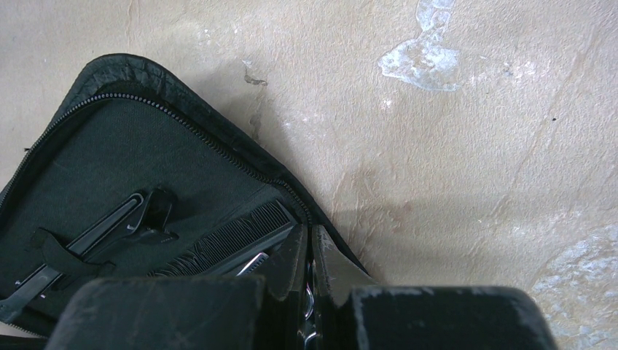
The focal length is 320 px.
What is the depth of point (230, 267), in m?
0.17
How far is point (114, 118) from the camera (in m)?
0.14
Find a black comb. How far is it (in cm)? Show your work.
Location: (253, 232)
Edge pixels: (214, 232), (232, 268)
Apparent size = sqrt((232 - 214)**2 + (268 - 232)**2) = 40 px
Real size ~ 2.2 cm
Depth = focal length * real size / apparent size = 320 * 2.2 / 40 = 17.6 cm
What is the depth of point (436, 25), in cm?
12.5
